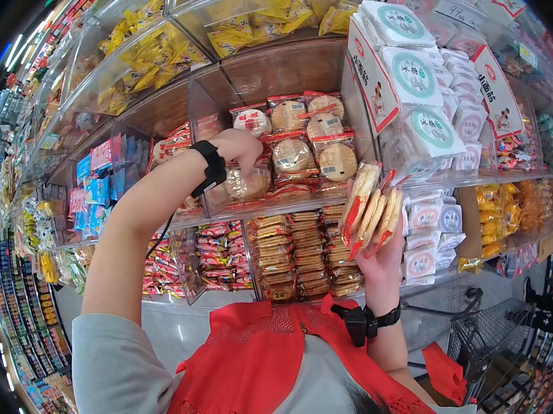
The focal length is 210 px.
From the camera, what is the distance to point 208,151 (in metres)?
0.27

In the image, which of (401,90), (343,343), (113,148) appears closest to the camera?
(401,90)

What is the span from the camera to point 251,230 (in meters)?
0.59

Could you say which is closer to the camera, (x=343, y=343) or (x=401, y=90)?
(x=401, y=90)

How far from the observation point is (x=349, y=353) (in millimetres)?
233

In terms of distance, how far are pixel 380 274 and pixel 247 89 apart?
1.621ft

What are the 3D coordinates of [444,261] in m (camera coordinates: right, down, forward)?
(0.487, 0.150, 0.458)

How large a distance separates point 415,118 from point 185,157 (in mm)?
294

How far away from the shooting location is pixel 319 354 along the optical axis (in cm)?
24.1

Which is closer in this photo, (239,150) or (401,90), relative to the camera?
(401,90)

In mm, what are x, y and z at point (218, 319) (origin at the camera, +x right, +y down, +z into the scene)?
(-137, 256, 429)

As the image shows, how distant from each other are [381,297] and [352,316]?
5.1cm

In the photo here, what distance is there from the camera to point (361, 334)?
252 millimetres

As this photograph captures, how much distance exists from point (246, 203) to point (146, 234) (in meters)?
0.24

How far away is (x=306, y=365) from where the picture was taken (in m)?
0.21

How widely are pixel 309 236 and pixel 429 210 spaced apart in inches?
12.37

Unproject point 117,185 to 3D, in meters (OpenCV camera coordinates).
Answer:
(-0.374, -0.057, 0.398)

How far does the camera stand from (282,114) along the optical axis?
446 millimetres

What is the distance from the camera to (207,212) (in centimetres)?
36.3

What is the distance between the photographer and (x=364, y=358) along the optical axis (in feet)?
0.73

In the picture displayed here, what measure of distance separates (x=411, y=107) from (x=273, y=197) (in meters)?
0.30

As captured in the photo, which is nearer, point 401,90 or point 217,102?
point 401,90

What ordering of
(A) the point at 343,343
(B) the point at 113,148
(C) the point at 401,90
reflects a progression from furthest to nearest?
(B) the point at 113,148 > (A) the point at 343,343 > (C) the point at 401,90
